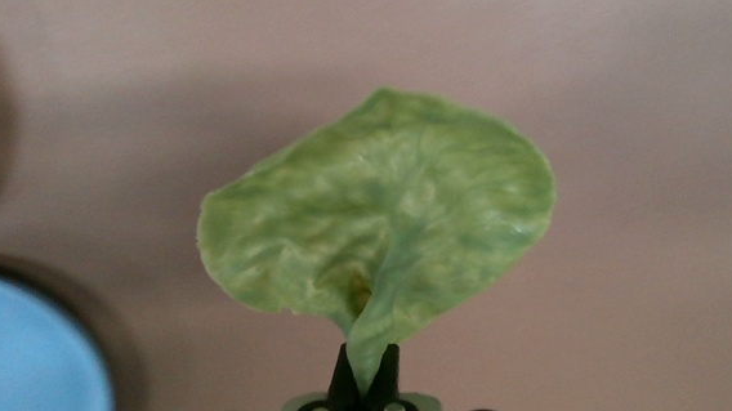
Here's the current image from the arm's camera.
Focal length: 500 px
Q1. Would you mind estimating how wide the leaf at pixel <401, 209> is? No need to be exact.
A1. ~9 cm

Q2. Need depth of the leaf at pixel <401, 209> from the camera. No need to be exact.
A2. ~15 cm

